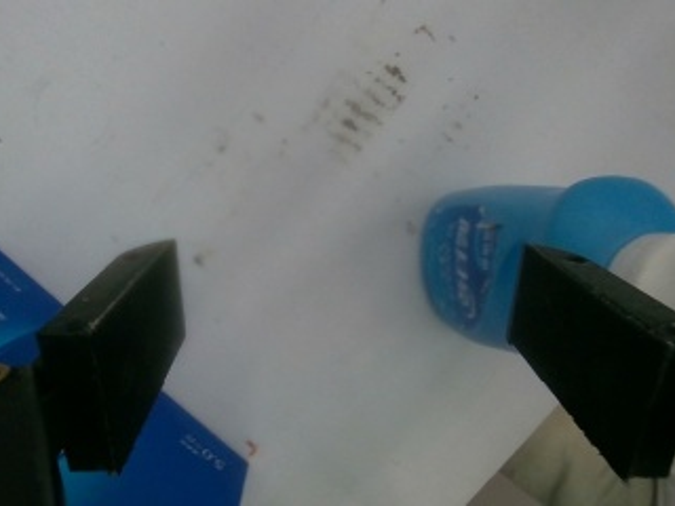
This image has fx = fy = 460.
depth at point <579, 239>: 6.1 in.
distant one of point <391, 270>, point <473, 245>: Point <391, 270>.
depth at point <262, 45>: 11.6 in.
